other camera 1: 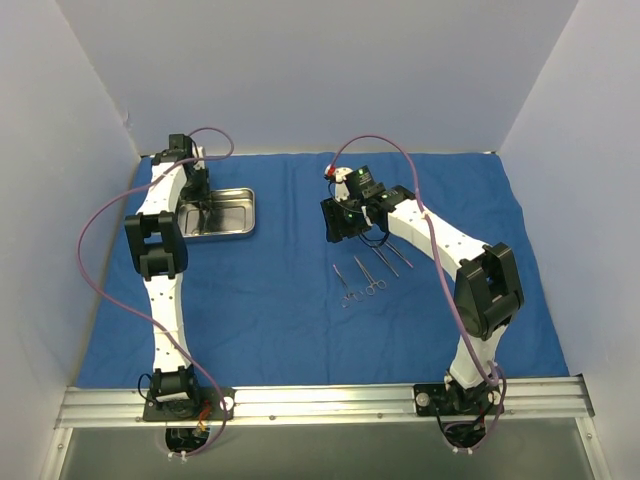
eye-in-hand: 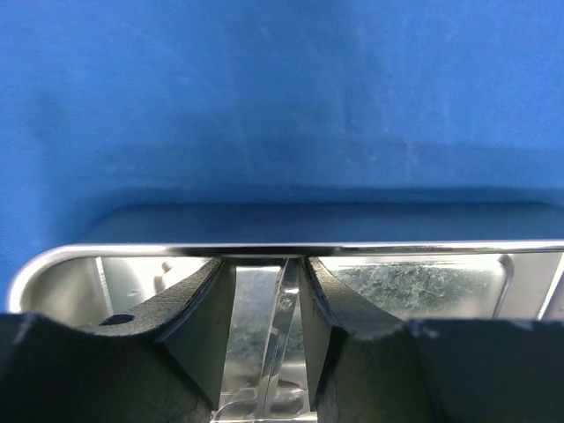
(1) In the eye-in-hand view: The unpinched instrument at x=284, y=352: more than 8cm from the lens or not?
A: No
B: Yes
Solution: B
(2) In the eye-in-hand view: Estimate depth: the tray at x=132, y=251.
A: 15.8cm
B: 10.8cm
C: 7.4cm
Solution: B
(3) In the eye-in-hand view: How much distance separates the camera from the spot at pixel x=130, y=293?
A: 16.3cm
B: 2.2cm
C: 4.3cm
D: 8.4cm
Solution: A
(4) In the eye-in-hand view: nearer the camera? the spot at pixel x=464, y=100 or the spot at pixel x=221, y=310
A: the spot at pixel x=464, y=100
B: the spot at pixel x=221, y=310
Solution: B
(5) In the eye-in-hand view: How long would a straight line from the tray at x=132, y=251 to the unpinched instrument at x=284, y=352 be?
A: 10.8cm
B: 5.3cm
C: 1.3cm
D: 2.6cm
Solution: A
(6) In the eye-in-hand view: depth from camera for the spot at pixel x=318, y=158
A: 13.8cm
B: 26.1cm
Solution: A
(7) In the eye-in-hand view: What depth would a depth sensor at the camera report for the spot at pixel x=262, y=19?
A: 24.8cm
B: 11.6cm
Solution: B
